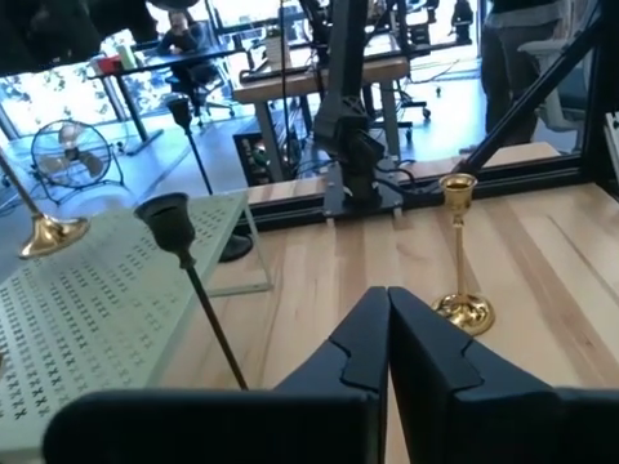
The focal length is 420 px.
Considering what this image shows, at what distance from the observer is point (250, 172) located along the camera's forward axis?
2.61m

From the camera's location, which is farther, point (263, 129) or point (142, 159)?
point (142, 159)

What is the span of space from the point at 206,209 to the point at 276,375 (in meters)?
0.20

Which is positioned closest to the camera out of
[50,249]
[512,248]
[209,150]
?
[50,249]

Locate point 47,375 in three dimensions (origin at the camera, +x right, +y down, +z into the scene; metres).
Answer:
(-0.181, 0.100, 0.306)

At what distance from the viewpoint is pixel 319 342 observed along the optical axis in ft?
1.54

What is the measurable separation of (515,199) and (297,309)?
1.285 feet

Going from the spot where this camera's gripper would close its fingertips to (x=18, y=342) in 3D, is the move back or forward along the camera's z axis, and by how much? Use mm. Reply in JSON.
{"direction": "forward", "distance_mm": 240}

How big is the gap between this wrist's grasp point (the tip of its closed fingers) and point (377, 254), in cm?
48.9

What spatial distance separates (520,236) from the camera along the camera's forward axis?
1.808ft

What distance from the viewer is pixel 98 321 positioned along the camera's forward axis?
1.141 ft

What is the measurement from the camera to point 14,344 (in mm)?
345

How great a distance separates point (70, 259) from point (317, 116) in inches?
14.65

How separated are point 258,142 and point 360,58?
1.97 m

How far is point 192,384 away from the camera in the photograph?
0.46m

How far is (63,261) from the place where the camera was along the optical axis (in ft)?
1.50

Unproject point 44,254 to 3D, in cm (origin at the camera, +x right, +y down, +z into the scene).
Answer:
(-28.0, 2.4, 47.0)

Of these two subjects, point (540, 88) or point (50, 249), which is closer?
point (50, 249)

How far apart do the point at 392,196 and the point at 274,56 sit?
68.23 inches

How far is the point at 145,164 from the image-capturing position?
12.804 ft

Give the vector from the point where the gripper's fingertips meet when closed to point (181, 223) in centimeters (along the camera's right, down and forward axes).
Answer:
(-9.9, -2.5, 15.9)

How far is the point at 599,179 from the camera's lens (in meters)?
0.62

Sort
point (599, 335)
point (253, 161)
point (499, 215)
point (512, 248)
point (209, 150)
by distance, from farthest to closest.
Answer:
point (209, 150)
point (253, 161)
point (499, 215)
point (512, 248)
point (599, 335)

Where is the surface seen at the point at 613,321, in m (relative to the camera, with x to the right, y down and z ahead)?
(0.309, 0.091, 0.392)

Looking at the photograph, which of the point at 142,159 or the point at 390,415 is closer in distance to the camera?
the point at 390,415

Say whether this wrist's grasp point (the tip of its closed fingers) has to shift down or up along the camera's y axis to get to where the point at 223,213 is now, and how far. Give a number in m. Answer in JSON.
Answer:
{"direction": "up", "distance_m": 0.041}

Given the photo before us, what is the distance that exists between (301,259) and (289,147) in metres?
1.73
